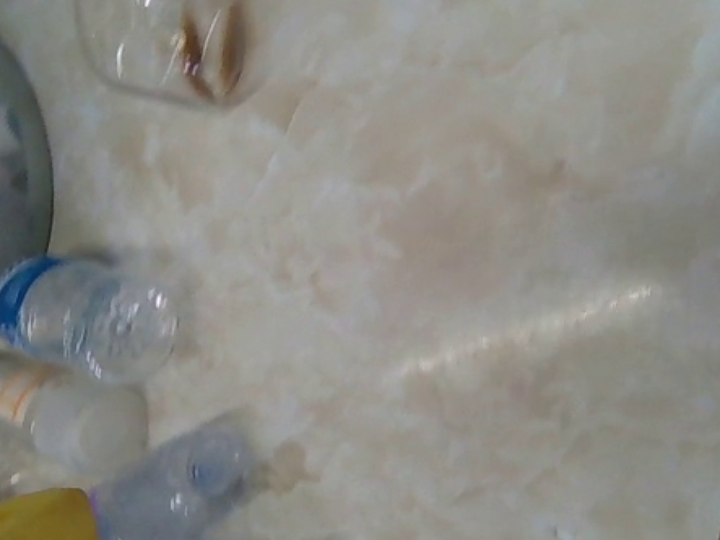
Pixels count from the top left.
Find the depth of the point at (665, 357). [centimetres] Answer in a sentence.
The point at (665, 357) lies at roughly 23.3 cm from the camera.

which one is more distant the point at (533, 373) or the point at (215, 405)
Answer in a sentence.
Of the point at (533, 373) and the point at (215, 405), the more distant from the viewpoint is the point at (215, 405).

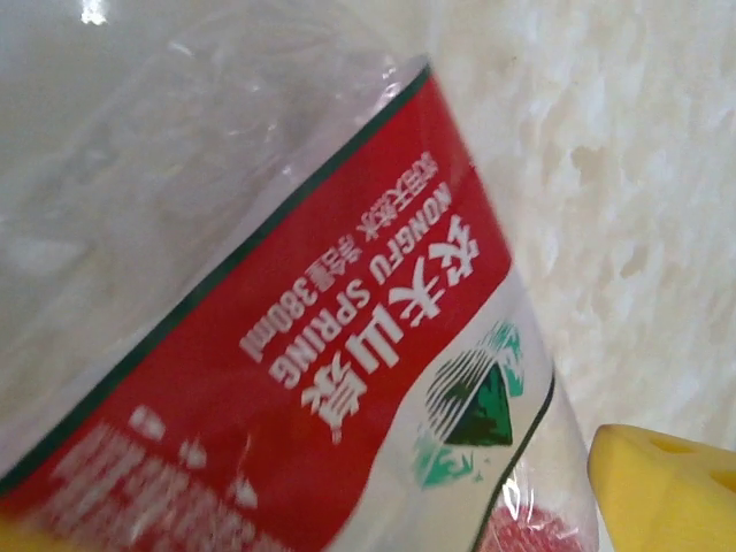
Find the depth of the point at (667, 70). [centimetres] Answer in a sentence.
The point at (667, 70) lies at roughly 13.2 cm from the camera.

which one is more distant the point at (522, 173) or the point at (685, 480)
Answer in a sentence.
Of the point at (522, 173) and the point at (685, 480), the more distant from the viewpoint is the point at (522, 173).

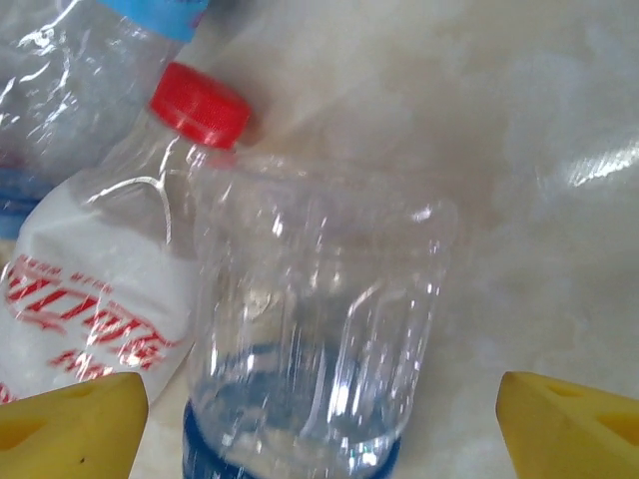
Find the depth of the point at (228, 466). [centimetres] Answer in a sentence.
The point at (228, 466) lies at roughly 10.0 cm from the camera.

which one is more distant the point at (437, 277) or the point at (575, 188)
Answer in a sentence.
Of the point at (437, 277) and the point at (575, 188), the more distant from the viewpoint is the point at (437, 277).

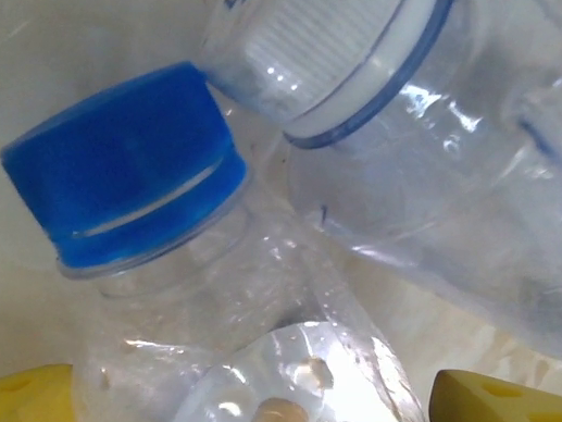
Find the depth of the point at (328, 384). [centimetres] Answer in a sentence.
The point at (328, 384) lies at roughly 8.5 cm from the camera.

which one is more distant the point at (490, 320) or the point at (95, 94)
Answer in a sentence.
Of the point at (490, 320) and the point at (95, 94), the more distant from the viewpoint is the point at (490, 320).

